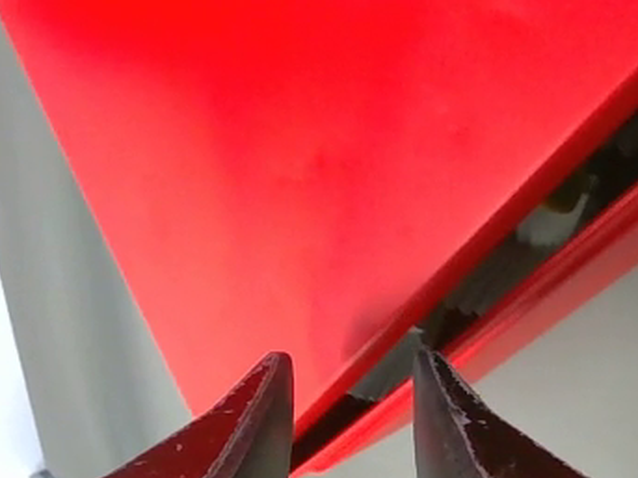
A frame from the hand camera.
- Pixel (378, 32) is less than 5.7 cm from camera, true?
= Nope.
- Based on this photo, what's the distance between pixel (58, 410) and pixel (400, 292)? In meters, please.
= 0.568
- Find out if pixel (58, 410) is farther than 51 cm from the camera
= Yep.
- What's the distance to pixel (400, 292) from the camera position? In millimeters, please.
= 137
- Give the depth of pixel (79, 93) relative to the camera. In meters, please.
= 0.241
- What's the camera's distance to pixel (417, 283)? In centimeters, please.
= 13.3
